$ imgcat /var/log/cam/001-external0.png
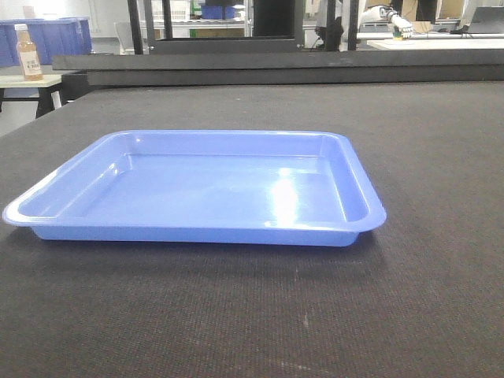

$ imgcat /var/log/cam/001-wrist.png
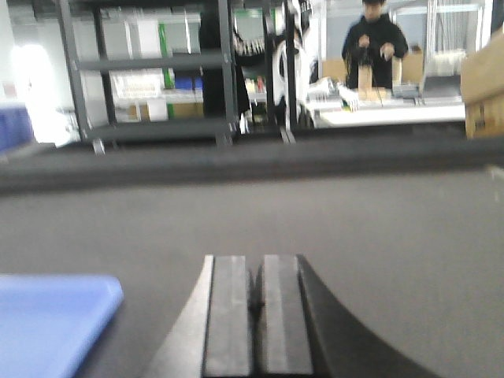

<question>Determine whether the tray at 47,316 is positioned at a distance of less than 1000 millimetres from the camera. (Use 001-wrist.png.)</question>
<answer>Yes.</answer>
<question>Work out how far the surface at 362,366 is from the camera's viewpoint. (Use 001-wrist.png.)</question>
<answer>About 69 millimetres.</answer>
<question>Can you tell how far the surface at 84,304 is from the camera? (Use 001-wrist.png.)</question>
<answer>About 481 millimetres.</answer>
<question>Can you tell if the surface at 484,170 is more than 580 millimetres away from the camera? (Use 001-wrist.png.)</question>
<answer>Yes.</answer>
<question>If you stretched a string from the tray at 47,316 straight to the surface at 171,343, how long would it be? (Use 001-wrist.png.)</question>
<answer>About 472 millimetres.</answer>
